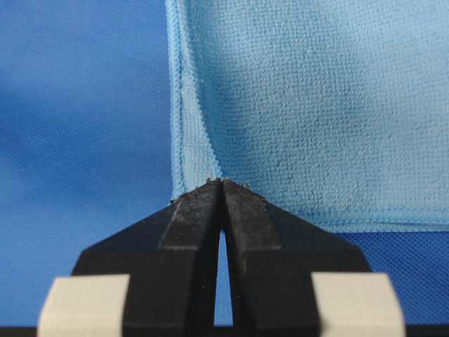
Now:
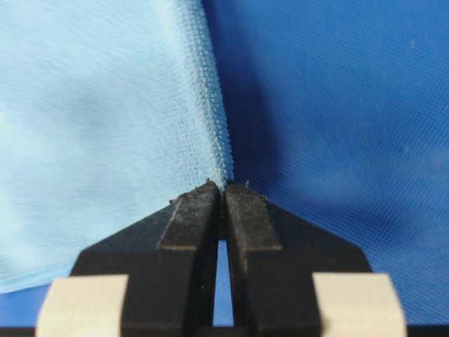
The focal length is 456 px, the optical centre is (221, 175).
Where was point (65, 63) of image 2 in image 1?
[347, 19]
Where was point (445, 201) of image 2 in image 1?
out of view
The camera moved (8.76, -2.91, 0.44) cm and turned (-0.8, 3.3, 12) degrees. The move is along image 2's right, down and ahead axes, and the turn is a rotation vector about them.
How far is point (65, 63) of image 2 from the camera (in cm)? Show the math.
Match in image 1: (347, 19)
Lens distortion: small
Corrected for the turn = (347, 19) rotated by (0.8, -3.3, -12) degrees = (285, -6)
Disparity in x = 285 - 65 = 220 px
Pixels from centre = 285 - 221 = 64 px
Depth = (focal length * move right - pixels from centre * move ahead) / disparity = (456 * 8.76 - 64 * 0.44) / 220 = (3994.56 - 28.16) / 220 = 3966.4 / 220 = 18.0 cm
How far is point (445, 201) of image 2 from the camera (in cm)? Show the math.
Match in image 1: out of view, so can't triangulate
Estimated depth ~ 16.7 cm
